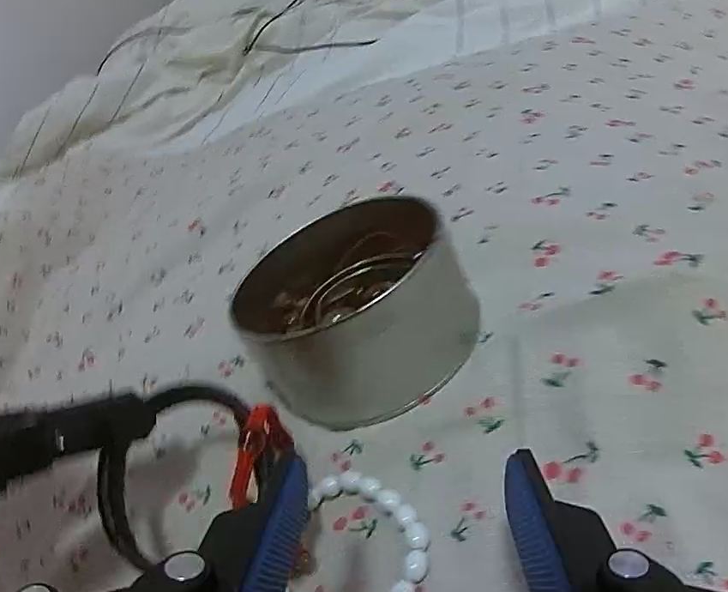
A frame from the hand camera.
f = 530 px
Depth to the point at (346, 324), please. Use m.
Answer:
0.180 m.
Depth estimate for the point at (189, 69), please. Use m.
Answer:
0.815 m.
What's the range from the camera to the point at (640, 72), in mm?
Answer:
325 mm.
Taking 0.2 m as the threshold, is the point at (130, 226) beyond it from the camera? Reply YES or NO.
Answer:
YES.
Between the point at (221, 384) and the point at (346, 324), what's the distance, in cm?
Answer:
10.7 cm.
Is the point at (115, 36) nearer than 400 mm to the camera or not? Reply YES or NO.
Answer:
NO.
